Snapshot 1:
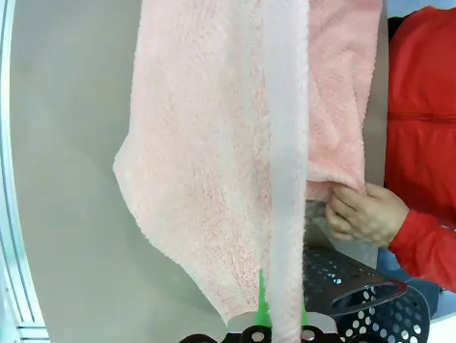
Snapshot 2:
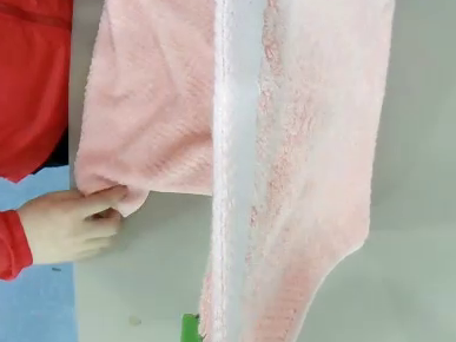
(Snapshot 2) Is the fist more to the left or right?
left
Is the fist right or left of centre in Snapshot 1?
right
